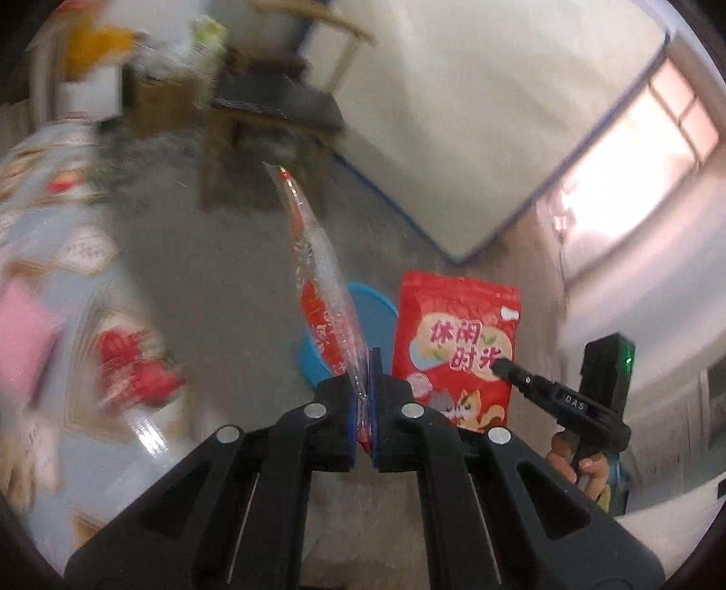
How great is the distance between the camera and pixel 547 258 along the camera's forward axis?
88.75 inches

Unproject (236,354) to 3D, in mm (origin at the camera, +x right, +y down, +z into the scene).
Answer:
(-330, 168, 652)

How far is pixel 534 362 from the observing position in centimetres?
125.0

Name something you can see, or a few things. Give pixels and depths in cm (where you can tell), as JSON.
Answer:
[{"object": "pale mattress", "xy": [477, 113], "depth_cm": 92.7}, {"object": "clear plastic wrapper", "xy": [317, 290]}, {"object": "wooden chair", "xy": [282, 100], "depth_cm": 64.9}, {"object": "table", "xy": [54, 272]}]

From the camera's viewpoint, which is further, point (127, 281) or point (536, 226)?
point (536, 226)

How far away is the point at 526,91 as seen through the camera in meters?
0.767

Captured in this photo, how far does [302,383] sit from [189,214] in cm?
66.4

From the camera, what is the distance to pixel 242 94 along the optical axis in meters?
0.582

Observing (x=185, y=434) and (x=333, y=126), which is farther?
(x=333, y=126)

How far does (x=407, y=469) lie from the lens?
2.69 inches

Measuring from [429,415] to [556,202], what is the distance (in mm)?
4413

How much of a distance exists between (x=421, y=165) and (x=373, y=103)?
392 millimetres

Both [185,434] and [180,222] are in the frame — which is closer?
[185,434]

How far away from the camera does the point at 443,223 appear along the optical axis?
1.255 metres

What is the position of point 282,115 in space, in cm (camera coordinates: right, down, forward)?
(-21.8, -45.7, 61.1)

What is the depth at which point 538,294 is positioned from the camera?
5.545 feet

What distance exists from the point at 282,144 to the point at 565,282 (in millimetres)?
2595

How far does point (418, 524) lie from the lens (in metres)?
0.602
